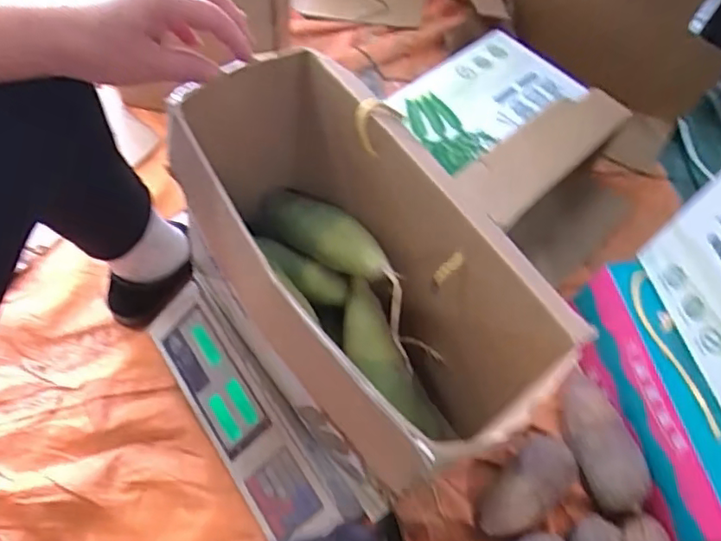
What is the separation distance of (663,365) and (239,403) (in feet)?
1.656

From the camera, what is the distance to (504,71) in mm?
945

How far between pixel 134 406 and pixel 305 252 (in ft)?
0.957

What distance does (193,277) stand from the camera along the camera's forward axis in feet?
2.325

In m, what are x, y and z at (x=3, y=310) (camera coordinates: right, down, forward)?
(-0.454, 0.051, 0.746)

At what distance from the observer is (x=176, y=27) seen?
0.435 metres

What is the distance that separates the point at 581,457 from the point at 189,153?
56.5cm

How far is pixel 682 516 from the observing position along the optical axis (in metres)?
0.688

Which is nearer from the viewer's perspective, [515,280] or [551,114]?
[515,280]

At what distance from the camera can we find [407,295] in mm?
588

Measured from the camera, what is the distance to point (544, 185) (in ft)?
2.567

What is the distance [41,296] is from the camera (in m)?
0.770

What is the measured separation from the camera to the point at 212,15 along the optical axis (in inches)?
16.02

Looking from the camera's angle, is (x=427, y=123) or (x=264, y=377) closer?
(x=264, y=377)

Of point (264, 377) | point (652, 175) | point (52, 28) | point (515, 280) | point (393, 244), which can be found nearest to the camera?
point (52, 28)

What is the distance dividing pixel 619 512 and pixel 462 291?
0.385 meters

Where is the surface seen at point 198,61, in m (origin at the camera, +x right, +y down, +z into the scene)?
(-0.113, -0.146, 0.410)

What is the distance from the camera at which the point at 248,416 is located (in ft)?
2.194

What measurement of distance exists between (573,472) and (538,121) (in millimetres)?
470

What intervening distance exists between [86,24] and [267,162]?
0.240 metres

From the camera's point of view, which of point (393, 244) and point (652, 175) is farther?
point (652, 175)

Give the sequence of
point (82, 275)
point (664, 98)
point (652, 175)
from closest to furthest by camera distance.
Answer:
point (82, 275), point (652, 175), point (664, 98)

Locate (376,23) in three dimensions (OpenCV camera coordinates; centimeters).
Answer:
(3.2, -48.8, 115.8)
